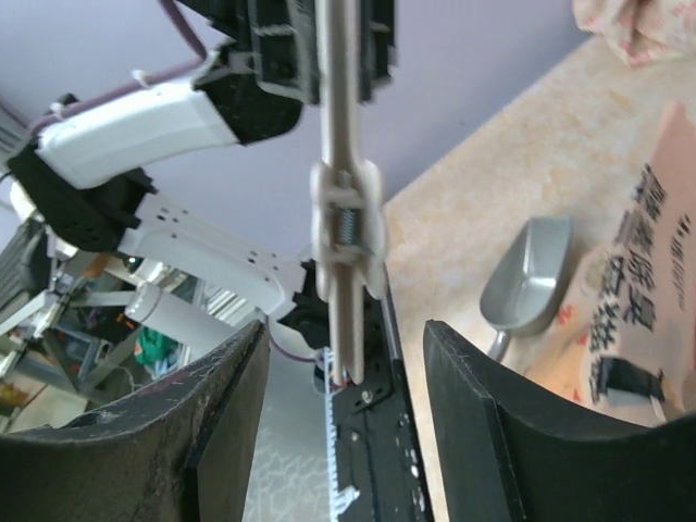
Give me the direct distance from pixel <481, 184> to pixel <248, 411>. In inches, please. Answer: About 23.7 inches apart.
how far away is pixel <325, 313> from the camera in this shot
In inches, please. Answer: Looks like 21.8 inches.
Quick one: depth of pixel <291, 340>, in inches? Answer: Roughly 31.1 inches from the viewpoint.
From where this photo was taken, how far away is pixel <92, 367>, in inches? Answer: 137.6 inches.
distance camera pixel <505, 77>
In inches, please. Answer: Around 29.0 inches.
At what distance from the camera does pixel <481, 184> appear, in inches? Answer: It's roughly 26.1 inches from the lens.
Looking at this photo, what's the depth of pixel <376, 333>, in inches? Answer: It's about 25.2 inches away.
